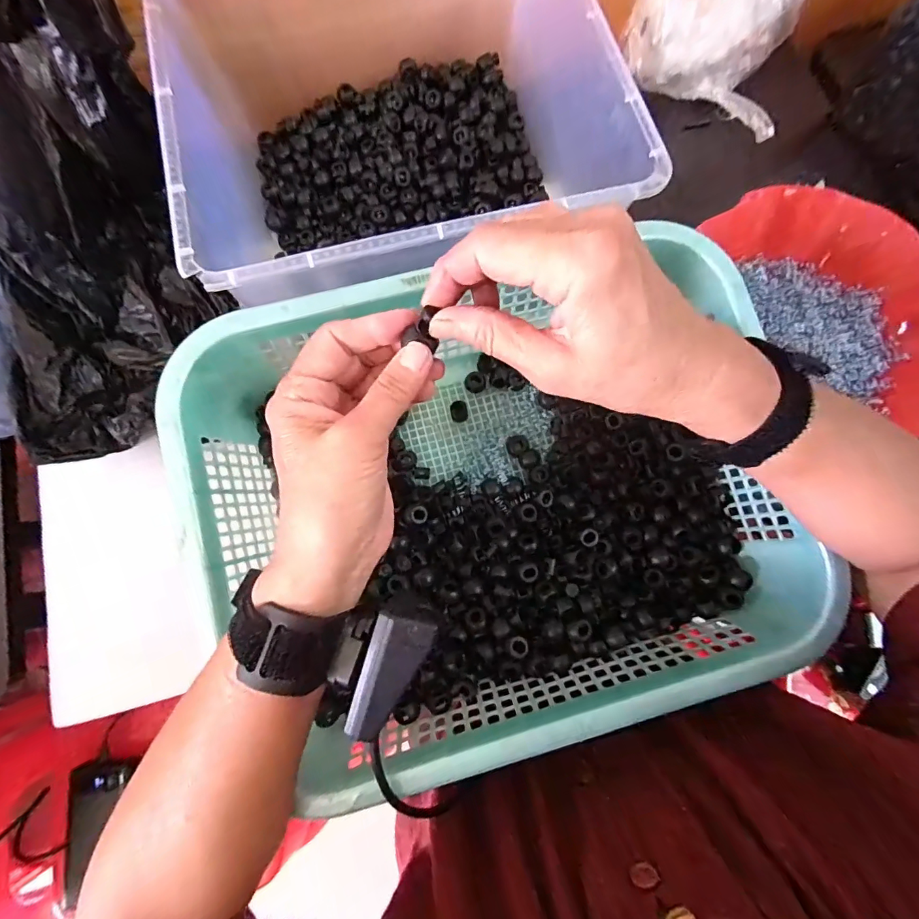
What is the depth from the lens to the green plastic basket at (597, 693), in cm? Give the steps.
Edge pixels: (173, 509), (762, 323)
Real size across the view ≈ 43.4 cm
Size in pixels = √((762 − 173)² + (509 − 323)²) = 618 px
Focal length ≈ 440 px
Depth = focal length × real size / size in pixels = 440 × 43.4 / 618 = 30.9 cm
